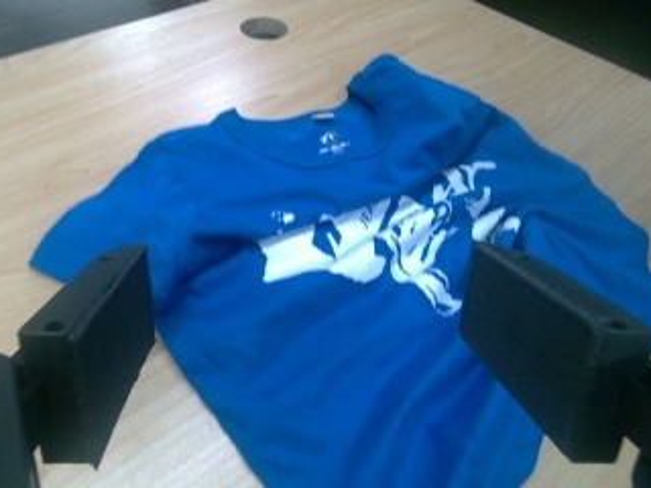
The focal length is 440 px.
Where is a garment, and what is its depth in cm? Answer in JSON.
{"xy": [310, 218], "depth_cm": 27.9}
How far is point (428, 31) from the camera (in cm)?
46.3
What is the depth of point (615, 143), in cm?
35.8
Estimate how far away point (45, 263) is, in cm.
25.9
